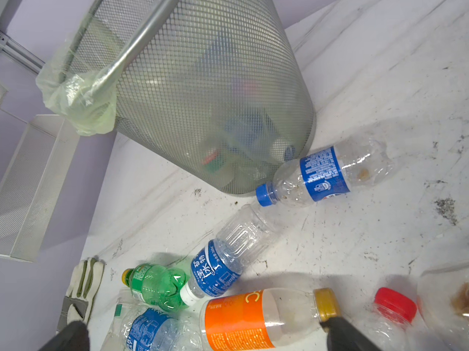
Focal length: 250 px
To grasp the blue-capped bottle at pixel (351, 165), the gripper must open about 52 mm.
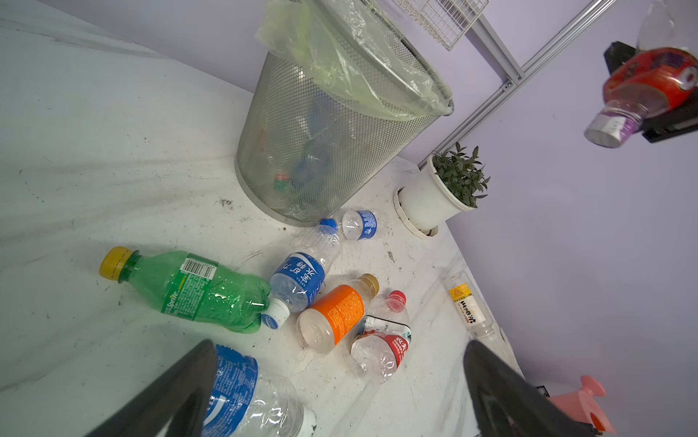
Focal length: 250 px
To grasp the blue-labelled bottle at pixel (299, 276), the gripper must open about 59 mm.
